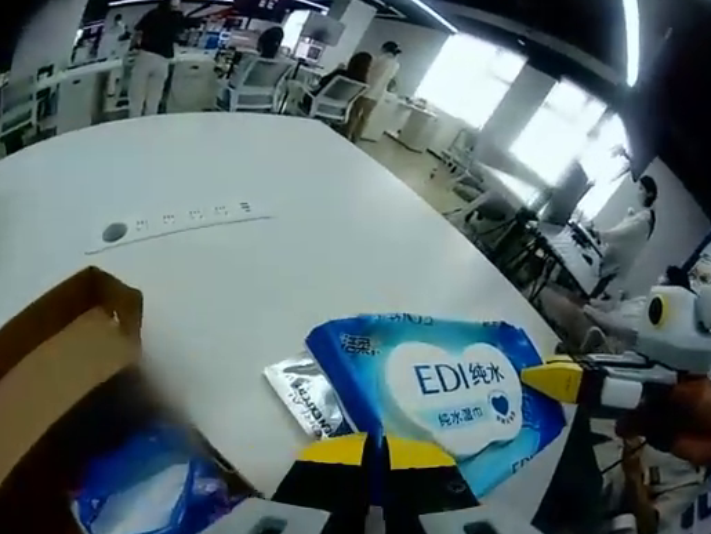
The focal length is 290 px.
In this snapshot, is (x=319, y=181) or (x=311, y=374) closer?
(x=311, y=374)

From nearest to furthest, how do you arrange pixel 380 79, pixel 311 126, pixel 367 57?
1. pixel 311 126
2. pixel 367 57
3. pixel 380 79

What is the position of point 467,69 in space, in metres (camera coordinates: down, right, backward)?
(-3.195, 1.656, -3.576)

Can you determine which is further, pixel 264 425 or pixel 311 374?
pixel 311 374

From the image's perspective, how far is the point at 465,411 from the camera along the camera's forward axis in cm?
12.4

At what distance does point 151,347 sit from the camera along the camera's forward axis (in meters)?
0.224

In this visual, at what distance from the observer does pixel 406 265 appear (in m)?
0.484

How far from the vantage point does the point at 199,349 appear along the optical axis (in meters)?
0.246

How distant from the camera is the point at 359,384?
0.387ft

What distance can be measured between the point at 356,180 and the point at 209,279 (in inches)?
18.18

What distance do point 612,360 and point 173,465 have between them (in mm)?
335

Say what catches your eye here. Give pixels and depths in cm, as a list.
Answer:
- blue wipes pack (456,387): 13.2 cm

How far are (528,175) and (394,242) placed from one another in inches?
154.50

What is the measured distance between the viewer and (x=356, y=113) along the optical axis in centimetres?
290.6

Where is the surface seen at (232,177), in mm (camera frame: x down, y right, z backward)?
(-172, -231, -495)

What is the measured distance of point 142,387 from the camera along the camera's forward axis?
194 millimetres

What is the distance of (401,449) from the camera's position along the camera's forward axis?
9.0 centimetres

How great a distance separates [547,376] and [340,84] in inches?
109.19
